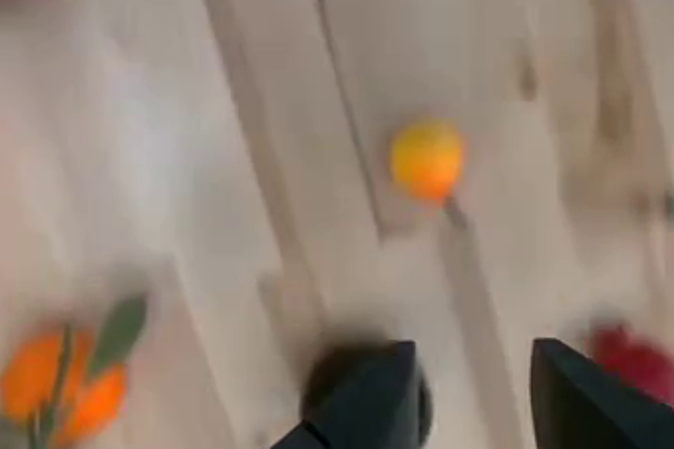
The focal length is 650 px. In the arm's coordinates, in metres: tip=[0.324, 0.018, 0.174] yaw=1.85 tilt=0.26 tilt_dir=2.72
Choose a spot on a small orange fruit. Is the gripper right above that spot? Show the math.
Small orange fruit: pixel (426, 148)
Spot straight below the gripper: (379, 237)
Offset right in the image ≈ 0.016 m
Offset up in the image ≈ 0.039 m
Image right, in the arm's axes = (cos(yaw), sin(yaw)) = (cos(1.85), sin(1.85)) = (-0.276, 0.961)
Image up, in the arm's axes = (-sin(yaw), cos(yaw)) = (-0.961, -0.276)
Move = offset right × image right + offset up × image up = 0.016 × (-0.276, 0.961) + 0.039 × (-0.961, -0.276) = (-0.042, 0.005) m
Goal = tip + move = (0.324, 0.018) + (-0.042, 0.005) = (0.282, 0.023) m
Distance to move = √((-0.042)² + 0.005²) = 0.042 m
Lined up (within 0.02 m)? 0.042 ≥ 0.02, so no
